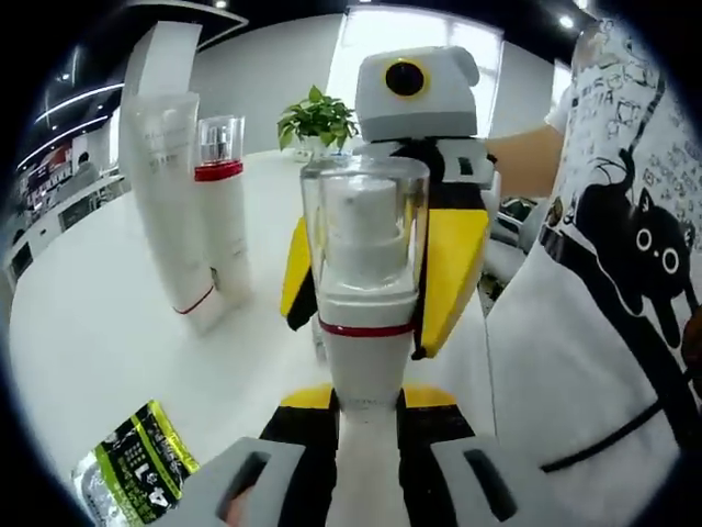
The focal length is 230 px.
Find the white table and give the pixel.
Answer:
[99, 331]

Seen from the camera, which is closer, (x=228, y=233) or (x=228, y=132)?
(x=228, y=132)

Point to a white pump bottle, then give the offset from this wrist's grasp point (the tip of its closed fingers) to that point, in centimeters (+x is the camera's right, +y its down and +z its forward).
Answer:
(365, 331), offset (0.4, -3.6, -6.2)

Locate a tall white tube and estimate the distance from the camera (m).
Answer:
(177, 198), 0.106 m

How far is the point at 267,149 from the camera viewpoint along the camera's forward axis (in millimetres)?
2182

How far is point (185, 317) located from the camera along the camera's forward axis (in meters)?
0.14

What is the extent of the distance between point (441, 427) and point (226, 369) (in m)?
0.15

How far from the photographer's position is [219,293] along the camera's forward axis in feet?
0.58

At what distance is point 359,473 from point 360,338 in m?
0.11

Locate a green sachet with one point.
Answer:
[137, 461]

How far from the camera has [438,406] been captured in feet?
0.26

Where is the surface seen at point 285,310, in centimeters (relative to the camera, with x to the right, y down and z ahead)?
(-2.8, 1.2, 8.1)

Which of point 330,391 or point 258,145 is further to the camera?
point 258,145

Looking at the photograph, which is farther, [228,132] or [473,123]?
[228,132]

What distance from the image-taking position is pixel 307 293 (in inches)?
3.30

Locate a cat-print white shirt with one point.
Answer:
(613, 276)

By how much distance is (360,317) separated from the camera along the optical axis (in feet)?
0.20

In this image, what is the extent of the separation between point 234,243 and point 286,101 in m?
2.60

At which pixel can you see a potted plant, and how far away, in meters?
[317,119], 0.844 meters

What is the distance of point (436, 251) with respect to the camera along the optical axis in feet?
0.21

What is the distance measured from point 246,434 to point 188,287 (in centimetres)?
11.0

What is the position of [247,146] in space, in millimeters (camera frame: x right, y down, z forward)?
(-1341, -1539, 2171)

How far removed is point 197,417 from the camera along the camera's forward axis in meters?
0.11
